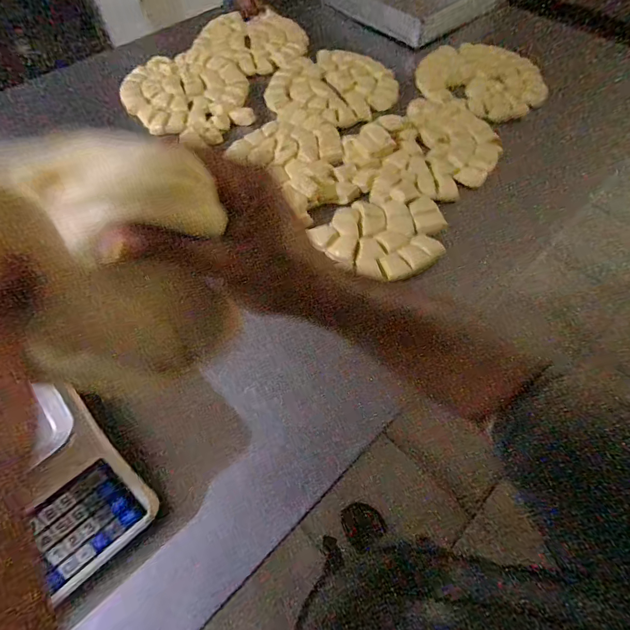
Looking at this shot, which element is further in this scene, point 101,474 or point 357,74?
point 357,74

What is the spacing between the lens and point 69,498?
386 millimetres

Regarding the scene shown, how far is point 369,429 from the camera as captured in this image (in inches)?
17.64

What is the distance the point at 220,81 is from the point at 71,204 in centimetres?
88.1

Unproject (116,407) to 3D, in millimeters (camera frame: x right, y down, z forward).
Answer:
(-226, 105, 432)

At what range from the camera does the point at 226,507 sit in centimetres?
44.6

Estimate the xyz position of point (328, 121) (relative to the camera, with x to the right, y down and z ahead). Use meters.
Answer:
(0.027, -0.399, 0.785)

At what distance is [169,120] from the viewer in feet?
2.625

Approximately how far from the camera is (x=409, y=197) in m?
0.674

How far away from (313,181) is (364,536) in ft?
1.764

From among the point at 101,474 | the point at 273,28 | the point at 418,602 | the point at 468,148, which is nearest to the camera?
the point at 418,602

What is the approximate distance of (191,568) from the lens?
0.406 meters

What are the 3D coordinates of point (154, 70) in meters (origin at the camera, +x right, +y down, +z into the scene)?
(-0.372, -0.567, 0.880)

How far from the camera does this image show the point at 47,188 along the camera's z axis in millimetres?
147

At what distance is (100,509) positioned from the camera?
1.301 feet

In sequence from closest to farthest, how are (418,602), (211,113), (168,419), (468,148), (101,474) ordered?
1. (418,602)
2. (101,474)
3. (168,419)
4. (468,148)
5. (211,113)

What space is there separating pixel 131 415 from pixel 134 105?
71.5 cm

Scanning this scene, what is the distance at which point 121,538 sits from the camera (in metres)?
0.394

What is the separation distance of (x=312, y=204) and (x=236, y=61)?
1.692 ft

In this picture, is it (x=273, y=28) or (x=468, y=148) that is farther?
(x=273, y=28)

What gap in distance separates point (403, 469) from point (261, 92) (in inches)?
33.35

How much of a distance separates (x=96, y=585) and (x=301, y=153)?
0.710m

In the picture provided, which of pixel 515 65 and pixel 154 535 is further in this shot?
pixel 515 65
